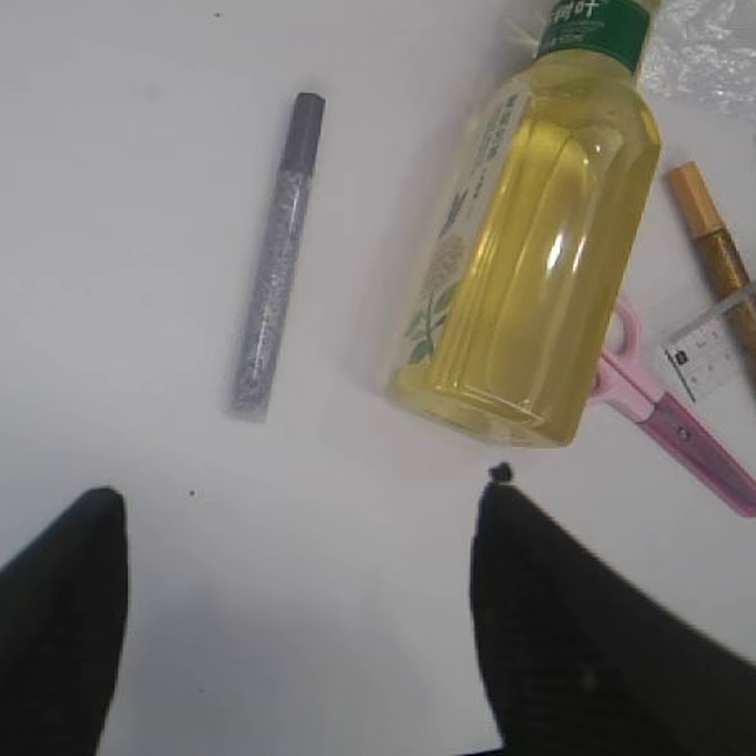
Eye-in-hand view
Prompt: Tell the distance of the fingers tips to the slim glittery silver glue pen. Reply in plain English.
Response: The slim glittery silver glue pen sits 19.6 centimeters from the gripper's fingertips.

